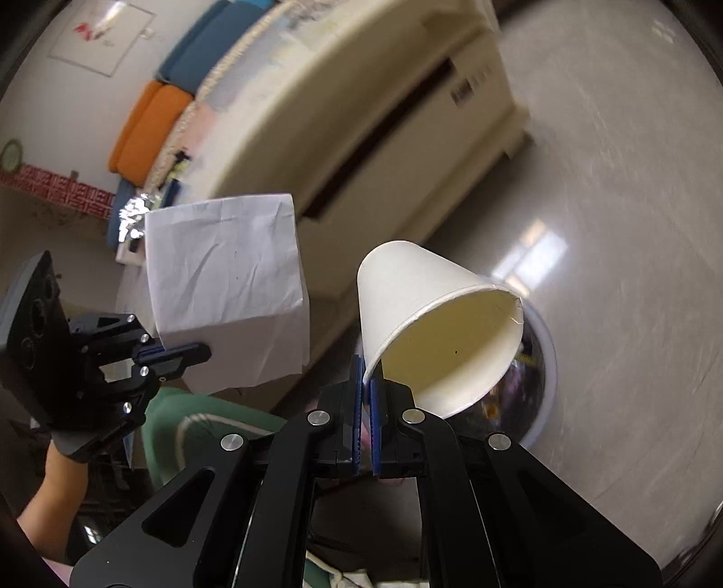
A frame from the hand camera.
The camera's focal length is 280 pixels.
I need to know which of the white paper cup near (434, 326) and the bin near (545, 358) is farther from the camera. bin
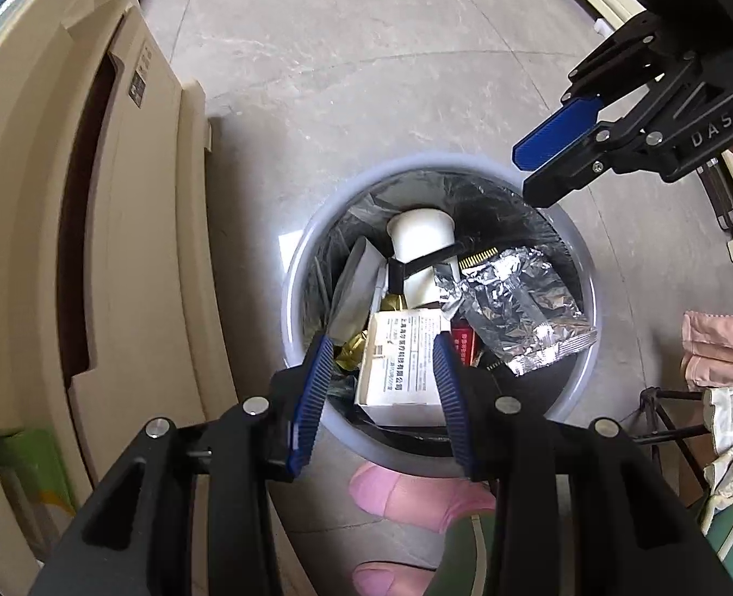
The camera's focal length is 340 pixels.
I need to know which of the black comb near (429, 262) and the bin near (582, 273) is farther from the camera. black comb
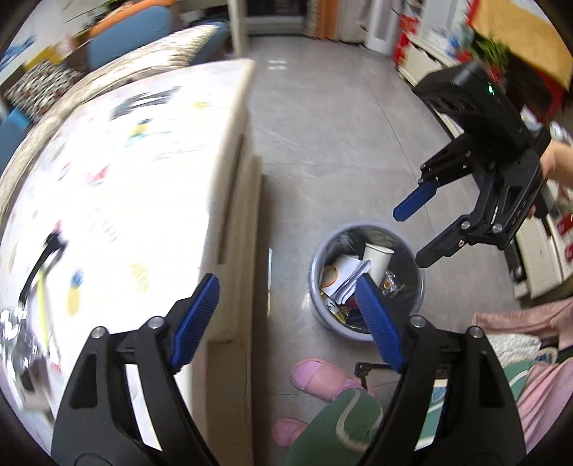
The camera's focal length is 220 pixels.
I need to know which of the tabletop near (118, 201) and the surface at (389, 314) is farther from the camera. tabletop near (118, 201)
